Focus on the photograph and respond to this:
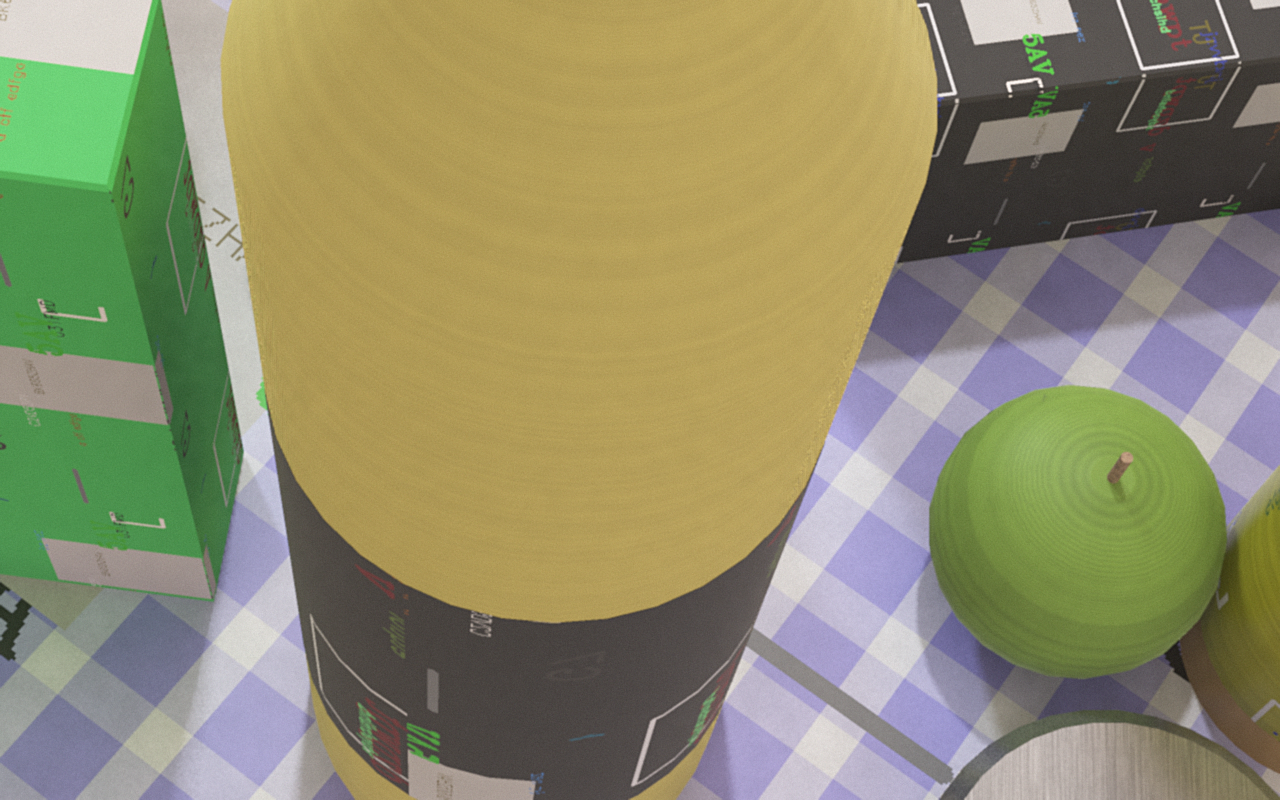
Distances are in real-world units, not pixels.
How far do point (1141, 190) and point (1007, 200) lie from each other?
0.113 feet

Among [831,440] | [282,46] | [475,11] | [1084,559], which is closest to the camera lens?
[475,11]

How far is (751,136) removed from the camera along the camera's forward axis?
0.791ft

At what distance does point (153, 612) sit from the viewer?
0.482 metres

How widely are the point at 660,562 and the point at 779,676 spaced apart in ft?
0.602

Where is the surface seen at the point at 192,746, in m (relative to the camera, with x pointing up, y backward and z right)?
(-0.073, -0.470, -0.094)

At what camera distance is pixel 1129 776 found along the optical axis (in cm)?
44.8

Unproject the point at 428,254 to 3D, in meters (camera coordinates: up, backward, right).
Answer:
(0.016, -0.248, -0.023)

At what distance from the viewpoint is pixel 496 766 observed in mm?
393

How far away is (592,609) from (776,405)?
0.190ft

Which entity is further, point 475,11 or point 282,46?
point 282,46

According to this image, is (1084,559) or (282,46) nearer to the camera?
(282,46)

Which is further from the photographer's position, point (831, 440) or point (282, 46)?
point (831, 440)

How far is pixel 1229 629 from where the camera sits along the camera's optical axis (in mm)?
470

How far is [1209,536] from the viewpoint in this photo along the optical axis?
0.457m

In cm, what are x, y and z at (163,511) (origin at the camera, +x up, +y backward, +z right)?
(-2.2, -43.9, -9.4)

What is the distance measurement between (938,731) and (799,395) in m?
0.222

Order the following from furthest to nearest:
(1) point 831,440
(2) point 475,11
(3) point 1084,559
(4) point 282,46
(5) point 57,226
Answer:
(1) point 831,440 → (3) point 1084,559 → (5) point 57,226 → (4) point 282,46 → (2) point 475,11

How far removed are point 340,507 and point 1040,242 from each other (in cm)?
26.8

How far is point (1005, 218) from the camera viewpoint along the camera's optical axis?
0.524 m

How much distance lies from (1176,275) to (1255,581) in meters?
0.110

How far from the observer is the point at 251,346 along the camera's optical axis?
511 mm

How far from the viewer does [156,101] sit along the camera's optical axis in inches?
13.82
